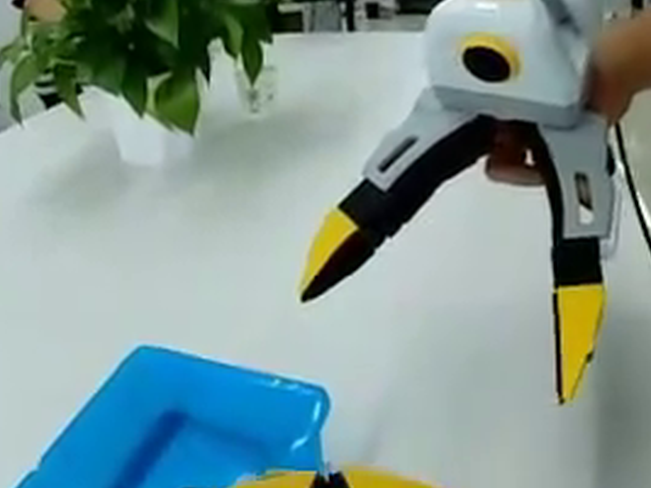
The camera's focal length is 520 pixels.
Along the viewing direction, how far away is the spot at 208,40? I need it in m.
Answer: Looks like 0.586 m.
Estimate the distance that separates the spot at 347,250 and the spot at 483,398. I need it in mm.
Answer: My estimate is 136 mm.
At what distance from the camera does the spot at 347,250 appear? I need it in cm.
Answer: I'd estimate 26.4 cm.
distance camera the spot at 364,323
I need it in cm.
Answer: It's roughly 37.9 cm from the lens.
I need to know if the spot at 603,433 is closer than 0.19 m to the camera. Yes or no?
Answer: No.
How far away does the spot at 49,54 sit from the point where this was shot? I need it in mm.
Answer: Close to 539 mm.
